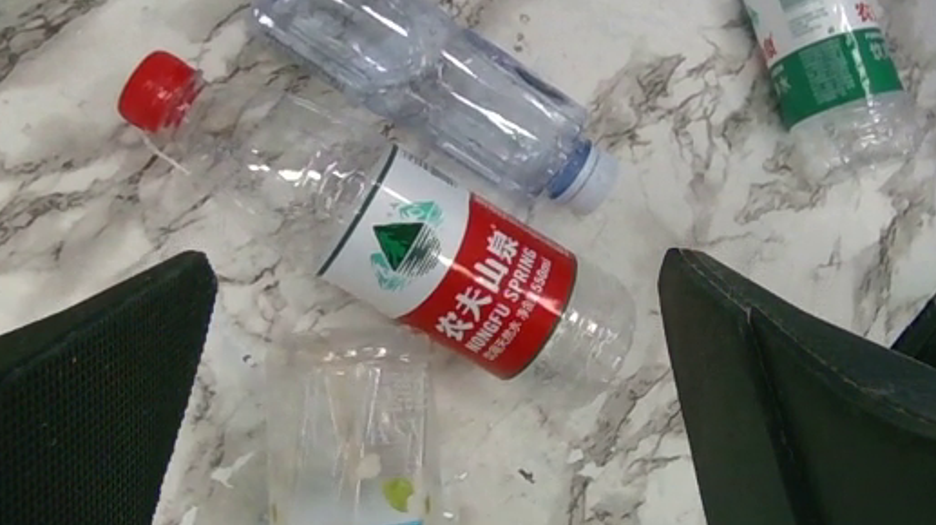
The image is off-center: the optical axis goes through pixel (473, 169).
Q1. Give the 3D coordinates of the bottle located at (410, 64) relative to the camera origin, in millimetres, with the axis convention x right, y down, z forward.
A1. (-28, -47, 349)

Q2. Using the camera's axis convention (x right, y down, z forward), give the vector in millimetres that goes from the gripper's fingertips to the label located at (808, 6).
A2. (194, -109, 285)

